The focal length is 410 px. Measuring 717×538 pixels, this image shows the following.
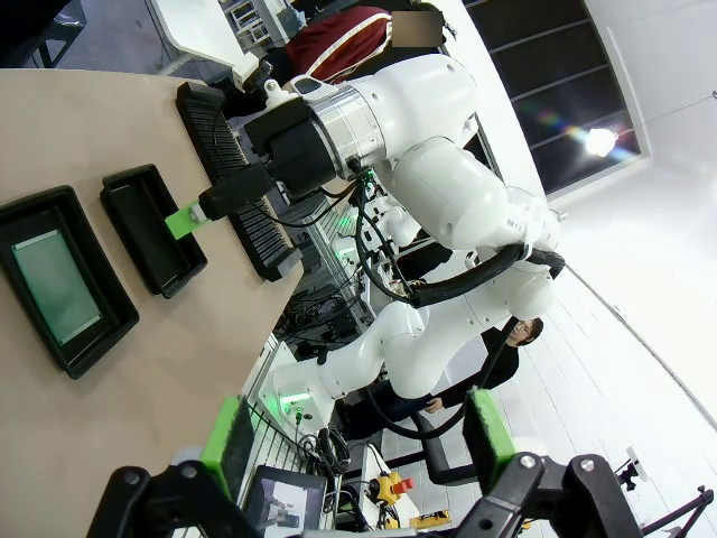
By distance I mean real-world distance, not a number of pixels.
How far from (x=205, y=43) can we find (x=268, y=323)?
904 mm

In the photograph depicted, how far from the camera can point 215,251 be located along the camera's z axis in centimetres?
72.7

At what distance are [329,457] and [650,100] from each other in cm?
450.8

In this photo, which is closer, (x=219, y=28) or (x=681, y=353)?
(x=219, y=28)

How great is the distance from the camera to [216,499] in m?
0.09

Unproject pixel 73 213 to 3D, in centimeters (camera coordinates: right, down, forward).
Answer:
(-33.8, -7.1, 38.9)

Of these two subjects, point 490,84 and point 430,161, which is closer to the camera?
point 430,161

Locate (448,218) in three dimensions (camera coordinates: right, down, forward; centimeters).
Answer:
(8.8, -5.5, 39.2)

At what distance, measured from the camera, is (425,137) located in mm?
396

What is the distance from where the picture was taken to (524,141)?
159.03 inches

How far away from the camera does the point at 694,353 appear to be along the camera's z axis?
1.81 m

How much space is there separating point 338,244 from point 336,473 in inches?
46.34

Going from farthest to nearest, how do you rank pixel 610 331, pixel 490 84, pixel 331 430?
pixel 490 84, pixel 610 331, pixel 331 430

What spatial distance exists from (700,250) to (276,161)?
3388 mm

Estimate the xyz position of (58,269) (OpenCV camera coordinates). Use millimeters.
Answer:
(-340, -5, 367)

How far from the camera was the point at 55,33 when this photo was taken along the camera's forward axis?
0.97 meters

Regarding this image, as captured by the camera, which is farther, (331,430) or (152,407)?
(331,430)

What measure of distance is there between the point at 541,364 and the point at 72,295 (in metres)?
2.73

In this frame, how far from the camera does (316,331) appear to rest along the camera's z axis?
2.16m

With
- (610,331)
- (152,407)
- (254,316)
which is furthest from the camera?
(610,331)

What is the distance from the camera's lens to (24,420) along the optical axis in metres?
0.26

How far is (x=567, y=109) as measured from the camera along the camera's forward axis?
3839 millimetres

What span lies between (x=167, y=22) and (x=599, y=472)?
1.17 meters
